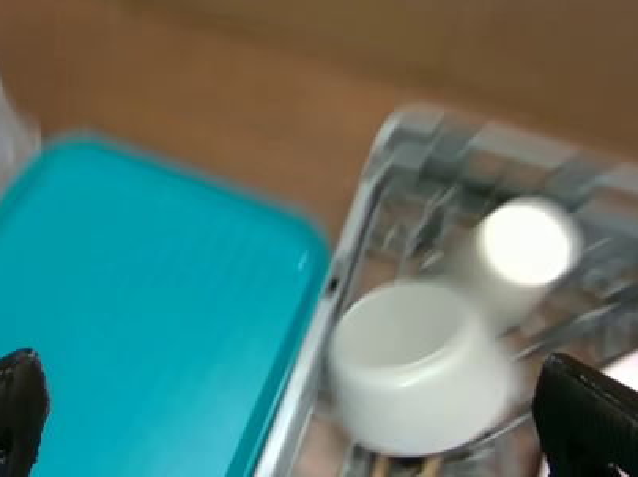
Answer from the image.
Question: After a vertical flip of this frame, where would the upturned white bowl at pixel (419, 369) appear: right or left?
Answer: right

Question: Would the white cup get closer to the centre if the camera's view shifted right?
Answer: yes

